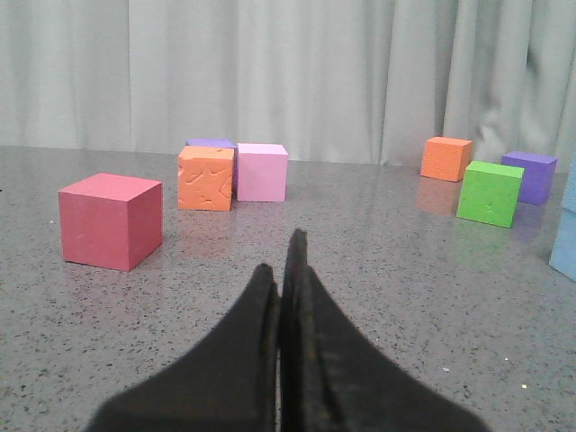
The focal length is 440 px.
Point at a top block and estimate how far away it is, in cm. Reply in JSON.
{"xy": [446, 157], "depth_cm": 70.9}
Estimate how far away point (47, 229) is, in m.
0.430
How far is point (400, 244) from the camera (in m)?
0.448
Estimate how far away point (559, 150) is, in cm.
82.6
